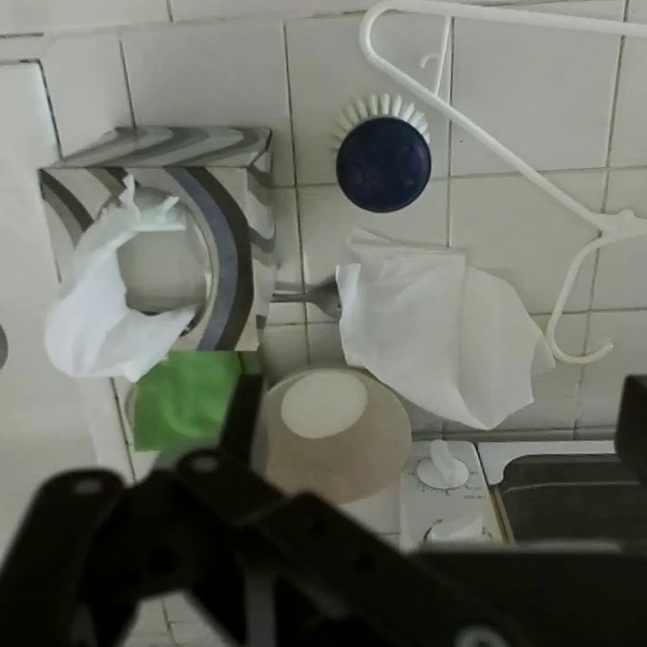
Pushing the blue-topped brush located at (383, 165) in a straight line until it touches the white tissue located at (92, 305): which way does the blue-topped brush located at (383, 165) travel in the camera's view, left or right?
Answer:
left
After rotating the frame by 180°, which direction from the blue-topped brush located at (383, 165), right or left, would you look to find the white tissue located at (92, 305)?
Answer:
right
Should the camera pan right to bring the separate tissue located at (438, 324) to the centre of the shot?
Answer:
yes
